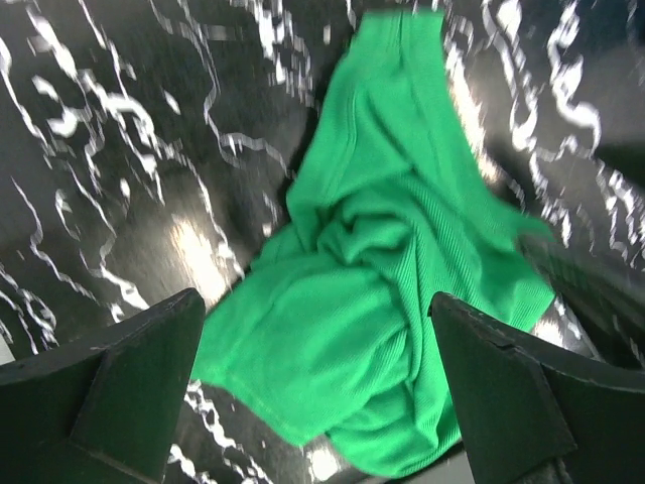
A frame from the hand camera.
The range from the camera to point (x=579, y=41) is 26 cm.
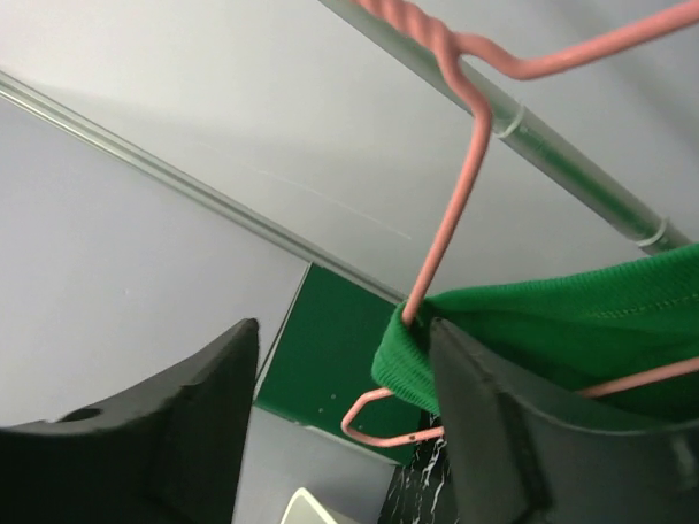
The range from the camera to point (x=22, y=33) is 61 cm.
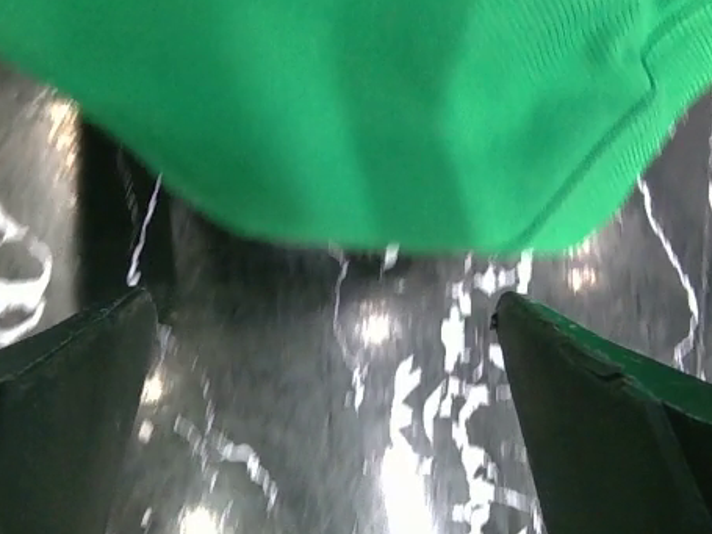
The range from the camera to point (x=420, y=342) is 18 cm.
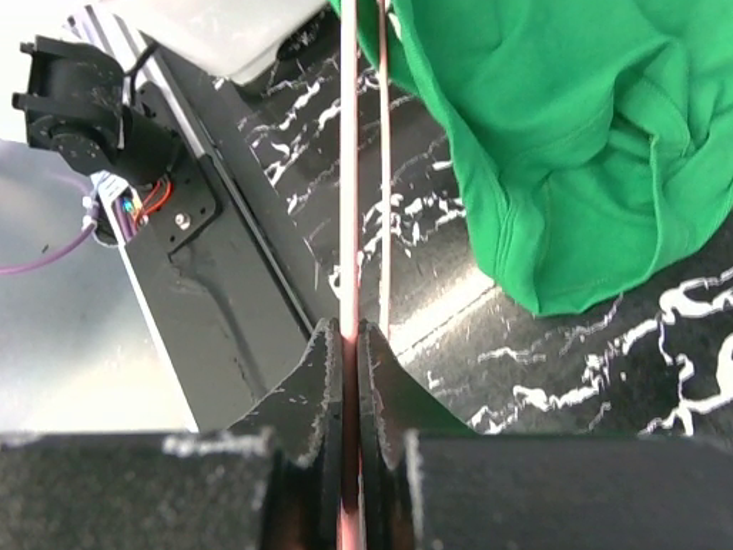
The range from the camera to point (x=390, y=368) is 11 cm.
